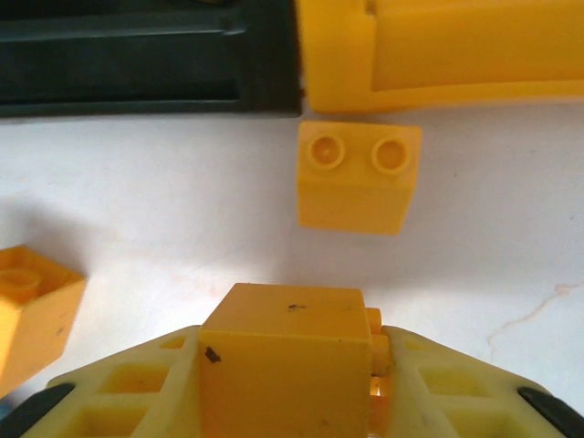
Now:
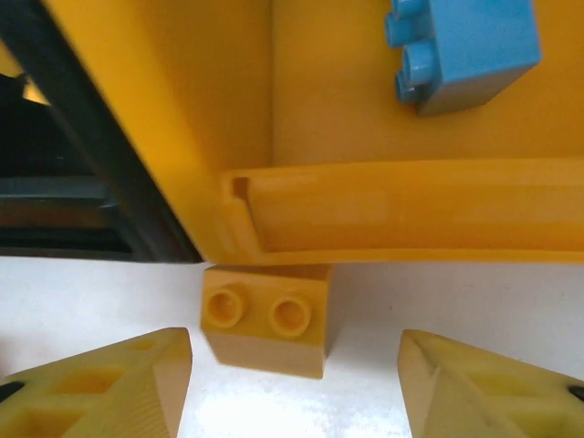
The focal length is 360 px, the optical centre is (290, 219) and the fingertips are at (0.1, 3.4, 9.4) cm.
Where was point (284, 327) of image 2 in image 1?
[384, 166]
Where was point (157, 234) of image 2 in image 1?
[273, 71]
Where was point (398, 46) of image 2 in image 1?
out of view
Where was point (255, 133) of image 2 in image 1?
out of view
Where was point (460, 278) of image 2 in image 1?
[522, 143]
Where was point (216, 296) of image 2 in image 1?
[320, 140]
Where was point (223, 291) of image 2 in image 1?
[326, 135]
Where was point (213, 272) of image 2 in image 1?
[310, 123]
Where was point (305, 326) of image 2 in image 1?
[406, 164]
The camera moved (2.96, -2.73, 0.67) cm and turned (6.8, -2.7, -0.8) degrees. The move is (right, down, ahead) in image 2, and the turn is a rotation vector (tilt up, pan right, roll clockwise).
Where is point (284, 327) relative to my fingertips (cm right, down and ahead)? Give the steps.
Match in image 1: (384, 166)
Lens distortion: small
Corrected for the turn = (384, 166) rotated by (-6.8, 2.7, 0.8) degrees = (402, 210)
Shift in x = 402 − 284 = 118 px
Pixels from centre = 402 − 290 = 112 px
Depth = (focal length × move right − pixels from centre × move ahead) / shift = (360 × 2.96 − 112 × 0.67) / 118 = (1065.6 − 75.04) / 118 = 990.56 / 118 = 8.4 cm
Right of the camera = (x − centre x) × depth / focal length = (284 − 290) × 8.4 / 360 = -0.1 cm
Down from the camera = (y − centre y) × depth / focal length = (327 − 219) × 8.4 / 360 = 2.5 cm
From the fingertips = (right, down, depth) − fingertips = (-0.1, 2.5, 8.4) − (0.1, 3.4, 9.4) = (-0.2, -0.9, -1.0) cm
Would closing now pinch that exact spot? maybe
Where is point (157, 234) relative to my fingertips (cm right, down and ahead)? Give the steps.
Match in image 1: (273, 71)
Lens distortion: small
Corrected for the turn = (273, 71) rotated by (-6.8, 2.7, 0.8) degrees = (292, 119)
Shift in x = 292 − 157 = 135 px
Pixels from centre = 292 − 290 = 2 px
Depth = (focal length × move right − pixels from centre × move ahead) / shift = (360 × 2.96 − 2 × 0.67) / 135 = (1065.6 − 1.34) / 135 = 1064.26 / 135 = 7.9 cm
Right of the camera = (x − centre x) × depth / focal length = (157 − 290) × 7.9 / 360 = -2.9 cm
Down from the camera = (y − centre y) × depth / focal length = (234 − 219) × 7.9 / 360 = 0.3 cm
From the fingertips = (right, down, depth) − fingertips = (-2.9, 0.3, 7.9) − (0.1, 3.4, 9.4) = (-3.0, -3.1, -1.5) cm
Would closing now pinch that exact spot? no
